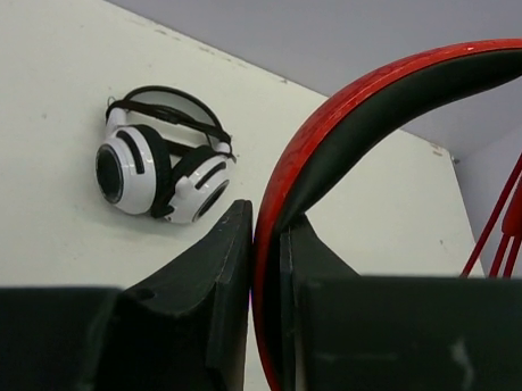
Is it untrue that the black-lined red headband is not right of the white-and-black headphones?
Yes.
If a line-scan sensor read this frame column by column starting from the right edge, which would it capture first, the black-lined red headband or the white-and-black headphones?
The black-lined red headband.
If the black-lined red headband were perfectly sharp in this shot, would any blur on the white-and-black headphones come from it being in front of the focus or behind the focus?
Behind the focus.
